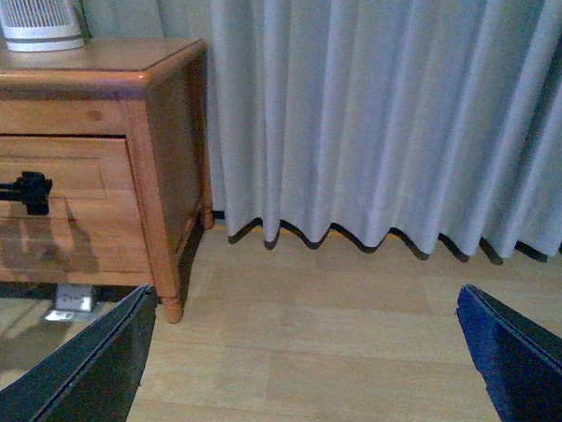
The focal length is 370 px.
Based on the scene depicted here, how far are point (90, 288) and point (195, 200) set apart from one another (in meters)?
0.300

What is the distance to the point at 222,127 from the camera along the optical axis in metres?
0.845

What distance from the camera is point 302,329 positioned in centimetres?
78.1

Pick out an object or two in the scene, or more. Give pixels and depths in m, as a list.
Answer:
- pleated grey curtain (376,108): 0.841 m
- pale plank floor (330,361): 0.715 m

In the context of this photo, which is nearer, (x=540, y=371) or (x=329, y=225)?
(x=540, y=371)

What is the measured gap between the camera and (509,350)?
0.083 m

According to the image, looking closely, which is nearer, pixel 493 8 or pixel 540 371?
pixel 540 371

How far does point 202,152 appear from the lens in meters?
0.900

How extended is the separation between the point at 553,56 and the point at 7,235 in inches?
41.64

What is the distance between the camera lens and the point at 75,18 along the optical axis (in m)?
0.697

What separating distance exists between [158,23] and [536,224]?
1038 millimetres

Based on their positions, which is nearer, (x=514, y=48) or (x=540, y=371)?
(x=540, y=371)

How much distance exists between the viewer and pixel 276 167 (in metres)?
0.899

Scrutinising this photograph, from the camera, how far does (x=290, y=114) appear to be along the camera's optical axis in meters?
0.854

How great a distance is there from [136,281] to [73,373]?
67.8 centimetres

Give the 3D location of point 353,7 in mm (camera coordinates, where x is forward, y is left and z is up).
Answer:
(701, -137, 383)

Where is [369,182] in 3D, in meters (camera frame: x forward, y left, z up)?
(0.923, -0.219, 0.069)

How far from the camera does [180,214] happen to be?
2.394ft
